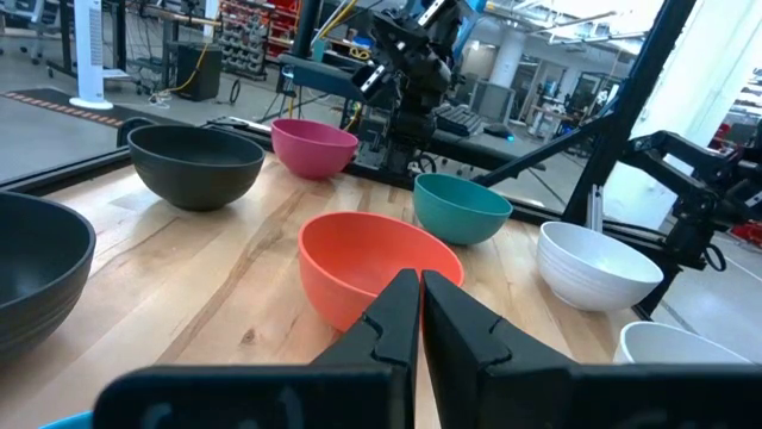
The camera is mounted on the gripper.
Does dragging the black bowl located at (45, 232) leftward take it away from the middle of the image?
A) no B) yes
B)
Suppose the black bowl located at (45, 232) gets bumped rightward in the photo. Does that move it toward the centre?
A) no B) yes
B)
